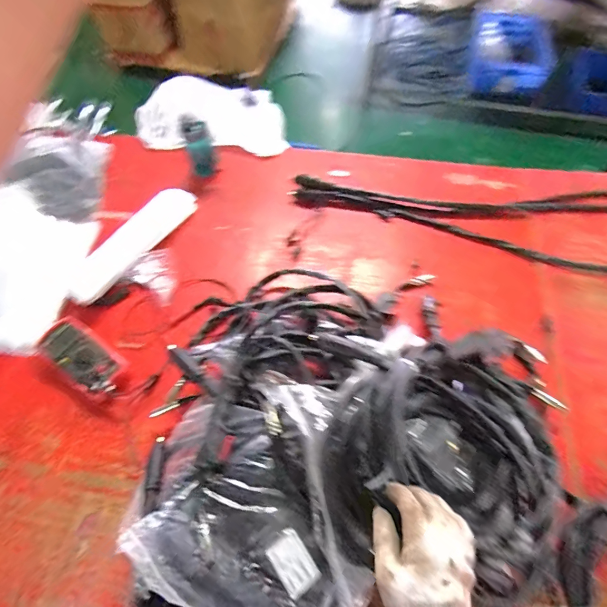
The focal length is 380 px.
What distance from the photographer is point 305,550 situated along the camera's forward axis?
0.549 meters

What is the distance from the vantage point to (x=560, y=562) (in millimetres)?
601

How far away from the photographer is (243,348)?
726mm

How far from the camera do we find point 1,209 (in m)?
0.921

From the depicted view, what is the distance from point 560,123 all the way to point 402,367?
2.254 metres

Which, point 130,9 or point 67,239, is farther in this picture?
point 130,9

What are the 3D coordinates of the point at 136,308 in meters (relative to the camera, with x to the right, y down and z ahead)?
(-0.392, 0.012, 0.890)

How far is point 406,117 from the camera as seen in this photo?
7.632ft

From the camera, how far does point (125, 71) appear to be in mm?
2247

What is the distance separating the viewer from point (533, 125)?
2.170m

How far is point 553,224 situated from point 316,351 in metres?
0.733

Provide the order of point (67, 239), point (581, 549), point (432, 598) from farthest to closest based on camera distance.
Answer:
point (67, 239)
point (581, 549)
point (432, 598)

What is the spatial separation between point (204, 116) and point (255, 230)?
0.459m

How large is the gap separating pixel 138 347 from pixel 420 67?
2.482 m

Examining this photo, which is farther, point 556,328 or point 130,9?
point 130,9

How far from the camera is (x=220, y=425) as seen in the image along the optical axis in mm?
625

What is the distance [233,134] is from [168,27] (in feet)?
5.234

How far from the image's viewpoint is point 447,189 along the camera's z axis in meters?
1.048

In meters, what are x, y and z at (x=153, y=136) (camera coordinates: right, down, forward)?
(-0.444, -0.494, 1.125)

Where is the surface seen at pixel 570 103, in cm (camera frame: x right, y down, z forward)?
(144.1, -107.8, 204.6)

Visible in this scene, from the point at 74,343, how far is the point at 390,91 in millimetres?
2240

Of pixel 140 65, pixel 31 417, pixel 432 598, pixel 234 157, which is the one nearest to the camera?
pixel 432 598

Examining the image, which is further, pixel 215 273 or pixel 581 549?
pixel 215 273
